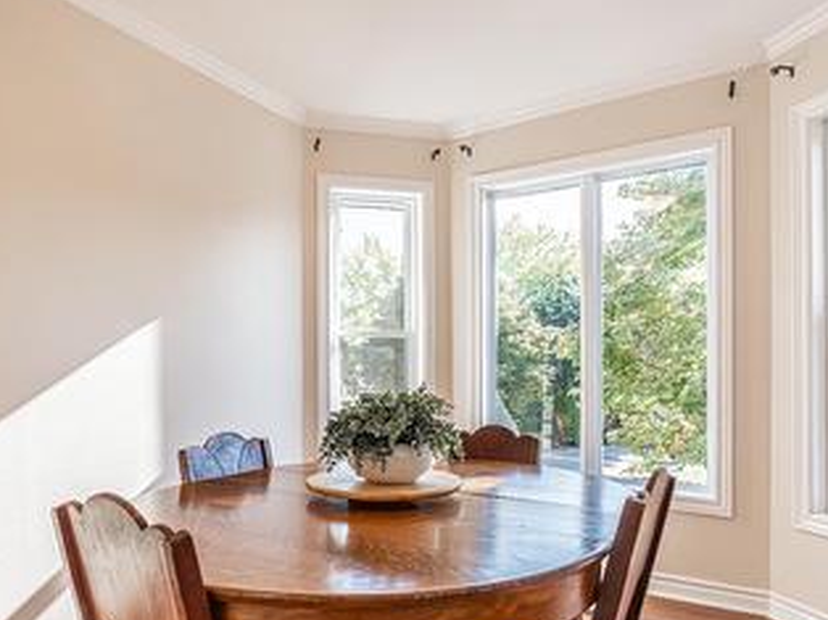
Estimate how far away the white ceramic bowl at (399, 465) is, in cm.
185.5
